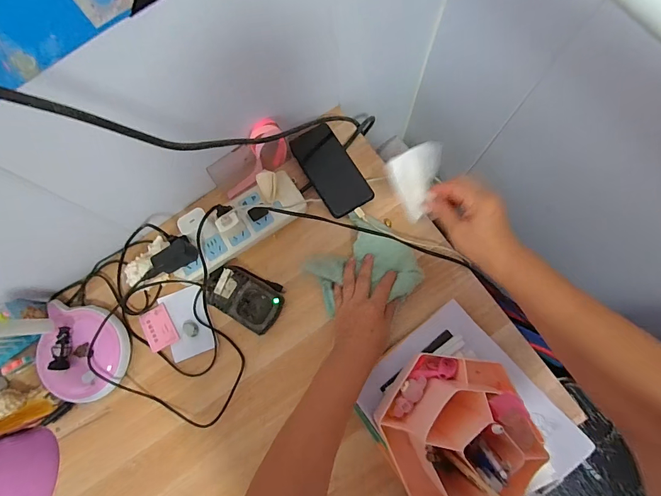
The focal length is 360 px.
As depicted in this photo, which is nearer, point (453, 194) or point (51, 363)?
point (453, 194)

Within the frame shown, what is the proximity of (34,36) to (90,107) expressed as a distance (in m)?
0.087

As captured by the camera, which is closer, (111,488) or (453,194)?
(453,194)

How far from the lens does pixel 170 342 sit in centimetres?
55.1

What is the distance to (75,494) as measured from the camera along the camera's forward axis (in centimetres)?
51.5

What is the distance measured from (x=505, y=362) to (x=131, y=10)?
58.7 cm

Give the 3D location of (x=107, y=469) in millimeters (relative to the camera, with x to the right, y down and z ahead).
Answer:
(-336, 336, 520)

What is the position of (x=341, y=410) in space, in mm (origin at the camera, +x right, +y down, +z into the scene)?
(13, 188, 414)

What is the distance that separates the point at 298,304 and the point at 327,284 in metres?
0.061

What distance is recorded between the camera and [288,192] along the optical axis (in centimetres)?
57.3

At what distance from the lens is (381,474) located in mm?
511

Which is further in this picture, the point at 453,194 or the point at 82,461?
the point at 82,461

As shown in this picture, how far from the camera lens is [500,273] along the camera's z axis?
0.402 metres

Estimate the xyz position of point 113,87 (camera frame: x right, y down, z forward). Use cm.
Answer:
(-22.5, -16.6, 37.4)

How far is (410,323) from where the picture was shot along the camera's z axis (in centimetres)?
54.9

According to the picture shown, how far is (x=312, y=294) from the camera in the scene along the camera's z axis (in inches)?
22.60

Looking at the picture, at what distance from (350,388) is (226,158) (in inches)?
15.06

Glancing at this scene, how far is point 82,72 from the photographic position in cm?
33.7

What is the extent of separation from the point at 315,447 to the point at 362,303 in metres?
0.195

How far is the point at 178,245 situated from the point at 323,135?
0.957 ft

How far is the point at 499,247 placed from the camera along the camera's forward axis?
40.0cm
